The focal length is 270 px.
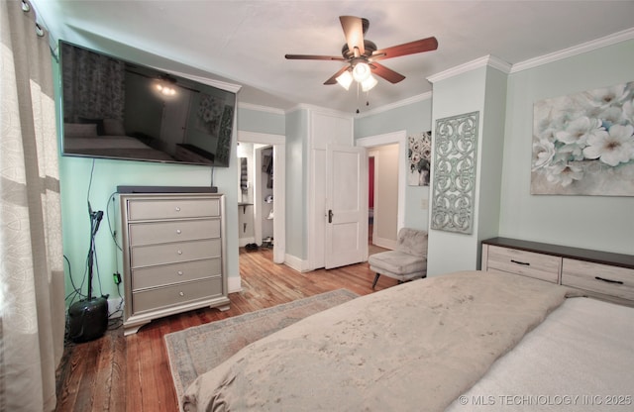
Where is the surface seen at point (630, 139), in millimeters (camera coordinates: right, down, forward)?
(2429, -518, 2090)

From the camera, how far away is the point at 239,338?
7.57 feet

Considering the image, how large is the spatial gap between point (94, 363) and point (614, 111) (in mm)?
4448

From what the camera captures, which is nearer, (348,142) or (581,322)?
(581,322)

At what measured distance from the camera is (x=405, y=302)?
4.45ft

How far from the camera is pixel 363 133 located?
4.39 metres

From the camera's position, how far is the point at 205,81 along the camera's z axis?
292cm

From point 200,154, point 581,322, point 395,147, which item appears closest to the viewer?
point 581,322

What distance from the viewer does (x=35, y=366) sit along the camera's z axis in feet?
4.25

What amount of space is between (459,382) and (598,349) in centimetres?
67

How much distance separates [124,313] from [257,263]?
2.33 metres

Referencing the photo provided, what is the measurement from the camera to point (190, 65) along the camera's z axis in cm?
267

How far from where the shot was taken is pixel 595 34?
211 cm

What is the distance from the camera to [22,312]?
4.13ft

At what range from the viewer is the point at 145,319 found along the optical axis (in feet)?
7.84

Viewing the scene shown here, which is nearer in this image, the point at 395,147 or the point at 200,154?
the point at 200,154

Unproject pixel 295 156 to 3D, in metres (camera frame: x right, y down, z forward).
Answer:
(-0.33, -0.75, 4.14)

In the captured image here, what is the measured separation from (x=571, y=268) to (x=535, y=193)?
760 millimetres

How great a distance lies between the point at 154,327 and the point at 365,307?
221cm

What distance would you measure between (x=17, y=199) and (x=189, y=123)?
5.36 ft

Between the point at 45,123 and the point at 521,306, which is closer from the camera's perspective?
the point at 521,306

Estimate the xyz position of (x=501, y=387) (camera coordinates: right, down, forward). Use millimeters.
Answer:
(556, 547, 812)

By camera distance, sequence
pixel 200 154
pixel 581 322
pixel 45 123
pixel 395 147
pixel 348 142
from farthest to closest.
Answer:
1. pixel 395 147
2. pixel 348 142
3. pixel 200 154
4. pixel 45 123
5. pixel 581 322
